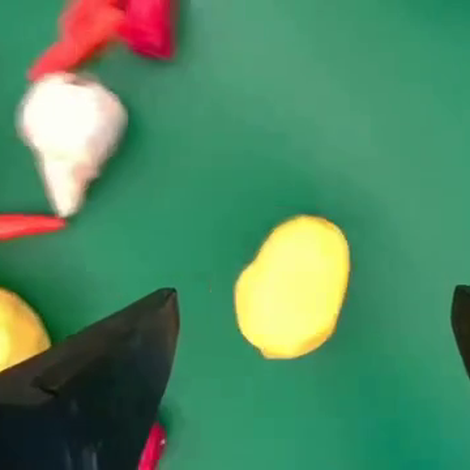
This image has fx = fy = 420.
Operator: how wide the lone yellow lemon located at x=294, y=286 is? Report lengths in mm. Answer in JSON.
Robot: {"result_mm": 54}
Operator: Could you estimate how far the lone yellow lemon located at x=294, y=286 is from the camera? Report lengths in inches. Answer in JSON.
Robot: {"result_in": 7.7}
